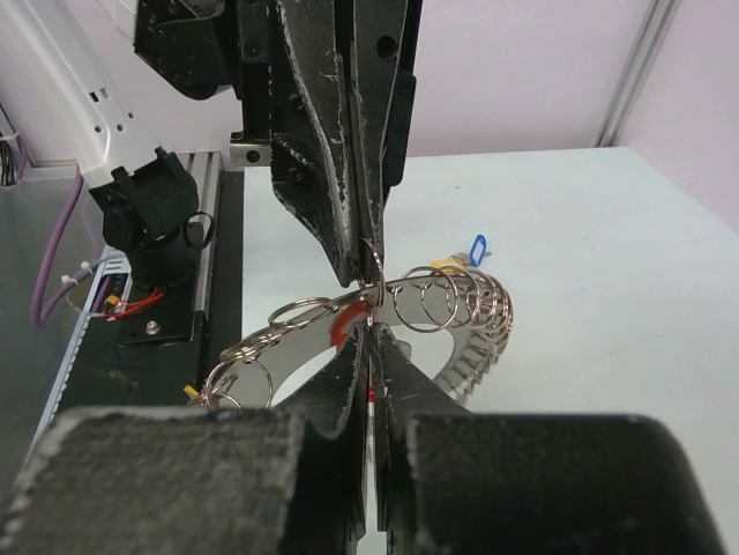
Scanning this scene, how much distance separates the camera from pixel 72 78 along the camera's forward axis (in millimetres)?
370

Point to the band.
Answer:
(450, 303)

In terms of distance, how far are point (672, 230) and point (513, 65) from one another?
0.364 meters

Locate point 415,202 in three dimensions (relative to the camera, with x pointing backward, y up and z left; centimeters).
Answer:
(-66.8, 11.3, -6.0)

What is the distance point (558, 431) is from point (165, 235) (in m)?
0.473

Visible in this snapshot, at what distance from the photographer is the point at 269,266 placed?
554 mm

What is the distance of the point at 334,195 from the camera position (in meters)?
0.147

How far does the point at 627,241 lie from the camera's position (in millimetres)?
625

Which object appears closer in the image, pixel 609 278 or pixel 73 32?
pixel 73 32

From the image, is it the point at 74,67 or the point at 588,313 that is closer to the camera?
the point at 74,67

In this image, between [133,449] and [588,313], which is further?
[588,313]

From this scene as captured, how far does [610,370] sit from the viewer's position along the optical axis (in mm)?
464

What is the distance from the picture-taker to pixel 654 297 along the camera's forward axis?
21.48 inches

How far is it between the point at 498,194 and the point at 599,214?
0.152 meters

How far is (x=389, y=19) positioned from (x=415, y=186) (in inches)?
21.62

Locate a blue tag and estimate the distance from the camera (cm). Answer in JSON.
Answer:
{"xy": [477, 246], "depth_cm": 59.0}

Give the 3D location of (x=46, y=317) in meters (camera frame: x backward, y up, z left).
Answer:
(-0.464, -0.039, 0.341)

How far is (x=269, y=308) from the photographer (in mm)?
504

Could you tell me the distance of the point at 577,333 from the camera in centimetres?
50.0
